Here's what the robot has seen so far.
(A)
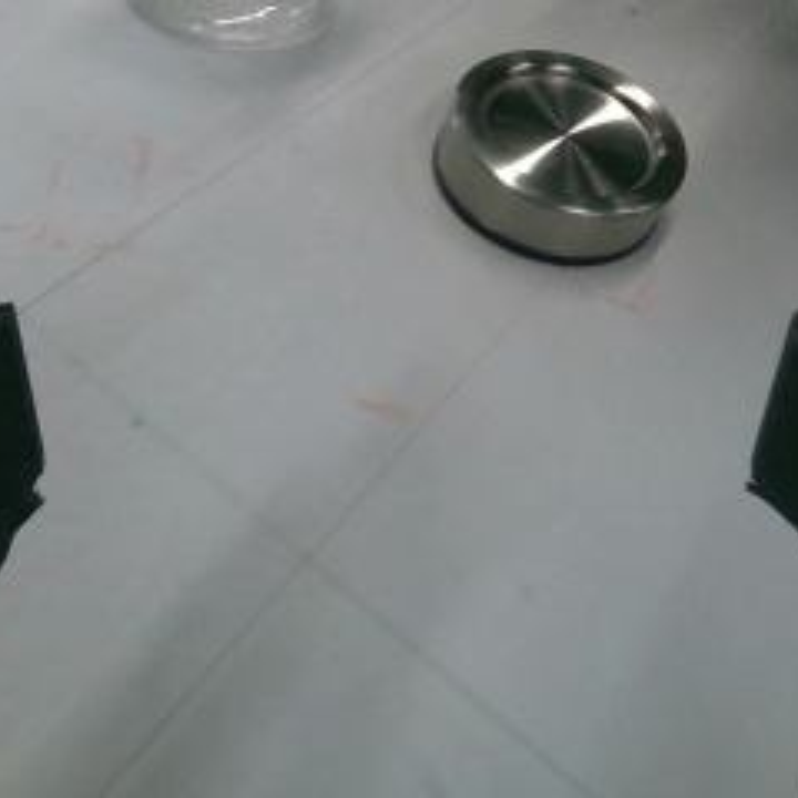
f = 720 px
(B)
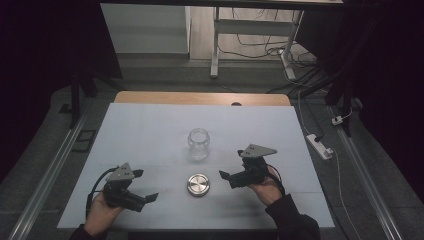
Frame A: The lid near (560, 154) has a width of 0.07 meters.
